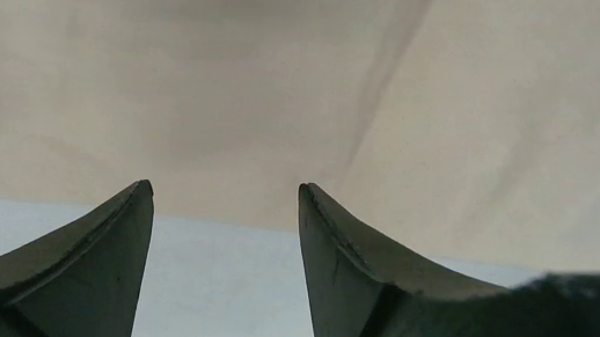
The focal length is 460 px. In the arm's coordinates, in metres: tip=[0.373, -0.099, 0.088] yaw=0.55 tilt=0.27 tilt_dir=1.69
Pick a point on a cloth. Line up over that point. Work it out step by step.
Cloth: at (233, 29)
Going straight down, the gripper lands at: (215, 82)
Gap right in the picture ≈ 0.008 m
Gap up in the picture ≈ 0.026 m
Picture right, in the arm's axes = (cos(yaw), sin(yaw)) = (cos(0.55), sin(0.55)) = (0.853, 0.523)
Picture up, in the arm's axes = (-sin(yaw), cos(yaw)) = (-0.523, 0.853)
Move = gap right * picture right + gap up * picture up = 0.008 * (0.853, 0.523) + 0.026 * (-0.523, 0.853) = (-0.007, 0.026) m
Goal = tip + move = (0.373, -0.099) + (-0.007, 0.026) = (0.366, -0.073) m
Distance to move = sqrt((-0.007)^2 + 0.026^2) = 0.027 m
Already lined up (within 0.02 m)? 0.027 >= 0.02, so no
